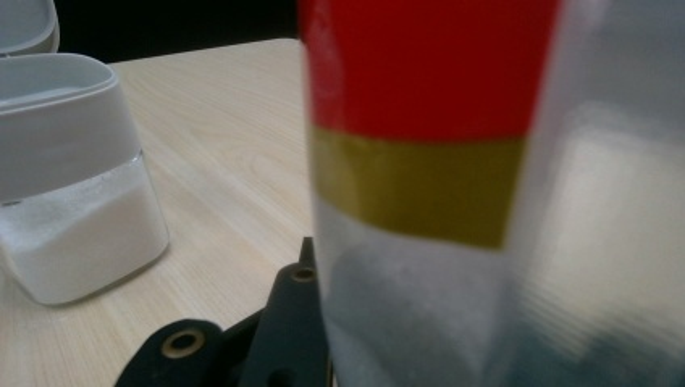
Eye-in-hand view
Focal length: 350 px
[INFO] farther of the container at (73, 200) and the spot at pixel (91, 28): spot at pixel (91, 28)
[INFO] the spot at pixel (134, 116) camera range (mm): 365
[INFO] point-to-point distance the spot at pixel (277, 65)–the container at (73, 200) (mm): 412
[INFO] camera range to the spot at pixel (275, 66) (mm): 512
